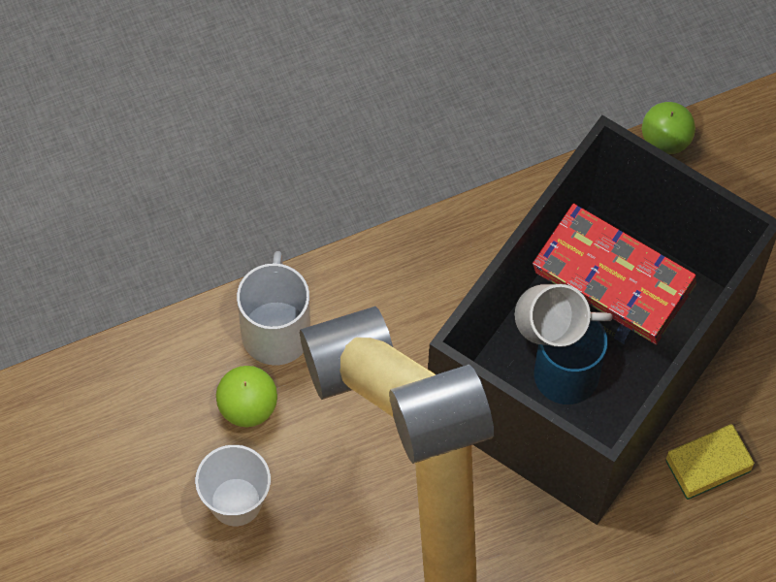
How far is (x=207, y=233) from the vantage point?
403.5 cm

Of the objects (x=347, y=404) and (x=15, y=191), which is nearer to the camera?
(x=347, y=404)

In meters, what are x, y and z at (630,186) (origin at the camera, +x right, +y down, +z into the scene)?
(0.310, -0.133, 3.008)

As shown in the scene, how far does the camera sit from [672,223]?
3.02 meters

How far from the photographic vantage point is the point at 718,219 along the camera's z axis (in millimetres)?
2937

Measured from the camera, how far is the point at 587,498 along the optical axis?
9.450 feet

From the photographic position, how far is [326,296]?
10.050ft

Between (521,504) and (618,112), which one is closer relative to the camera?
(521,504)

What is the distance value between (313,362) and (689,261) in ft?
2.80

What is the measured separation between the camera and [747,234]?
2921 mm

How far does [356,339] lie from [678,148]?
0.89m

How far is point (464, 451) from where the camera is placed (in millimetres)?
2295

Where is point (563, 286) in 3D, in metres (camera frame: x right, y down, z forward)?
(0.210, -0.005, 2.835)

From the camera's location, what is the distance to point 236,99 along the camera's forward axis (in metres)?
4.15

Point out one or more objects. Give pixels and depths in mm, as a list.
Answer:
- cup [233,483]: 2948 mm
- box [615,274]: 2876 mm

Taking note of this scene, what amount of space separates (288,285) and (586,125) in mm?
1260

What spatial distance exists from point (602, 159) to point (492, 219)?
193 mm

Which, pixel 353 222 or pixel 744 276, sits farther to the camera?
pixel 353 222
